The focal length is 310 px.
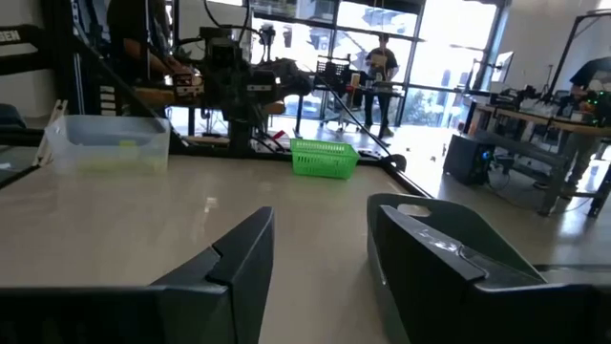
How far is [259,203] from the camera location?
52.8 cm

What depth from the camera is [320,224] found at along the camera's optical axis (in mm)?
485

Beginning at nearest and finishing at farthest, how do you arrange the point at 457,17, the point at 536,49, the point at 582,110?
the point at 582,110, the point at 536,49, the point at 457,17

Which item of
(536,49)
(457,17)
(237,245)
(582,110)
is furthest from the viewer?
(457,17)

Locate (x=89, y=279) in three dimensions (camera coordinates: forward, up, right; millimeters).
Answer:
(318, -114, -221)

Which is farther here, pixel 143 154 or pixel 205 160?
pixel 205 160

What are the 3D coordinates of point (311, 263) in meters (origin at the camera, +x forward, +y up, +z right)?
(0.391, -0.117, 0.010)

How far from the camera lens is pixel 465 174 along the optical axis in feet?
11.001

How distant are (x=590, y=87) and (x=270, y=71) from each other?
3559 millimetres

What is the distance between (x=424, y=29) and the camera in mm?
4146

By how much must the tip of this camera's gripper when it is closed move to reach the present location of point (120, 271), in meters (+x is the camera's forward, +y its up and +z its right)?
(0.225, -0.092, -0.208)

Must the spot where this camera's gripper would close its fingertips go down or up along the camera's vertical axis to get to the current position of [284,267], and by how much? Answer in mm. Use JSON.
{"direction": "down", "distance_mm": 100}

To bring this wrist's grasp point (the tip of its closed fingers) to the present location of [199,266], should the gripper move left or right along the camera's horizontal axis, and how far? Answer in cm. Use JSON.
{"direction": "left", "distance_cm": 3.2}

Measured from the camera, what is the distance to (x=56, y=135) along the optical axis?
1.672 feet

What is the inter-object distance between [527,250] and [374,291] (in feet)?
7.817

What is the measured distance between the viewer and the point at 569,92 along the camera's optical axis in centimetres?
303.1

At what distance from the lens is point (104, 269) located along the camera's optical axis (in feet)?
1.096

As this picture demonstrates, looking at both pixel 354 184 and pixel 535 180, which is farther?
pixel 535 180

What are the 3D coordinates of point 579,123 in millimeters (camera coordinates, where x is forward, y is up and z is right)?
(2635, 391, 2368)

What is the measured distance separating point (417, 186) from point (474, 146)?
305.8 cm

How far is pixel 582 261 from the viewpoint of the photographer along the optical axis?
6.963ft

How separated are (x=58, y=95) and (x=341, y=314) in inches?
27.40

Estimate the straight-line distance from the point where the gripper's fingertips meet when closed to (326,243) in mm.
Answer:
340

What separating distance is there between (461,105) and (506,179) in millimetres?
1334

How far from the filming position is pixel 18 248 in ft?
1.143

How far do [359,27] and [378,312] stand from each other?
4.327 m

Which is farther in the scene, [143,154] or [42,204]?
[143,154]
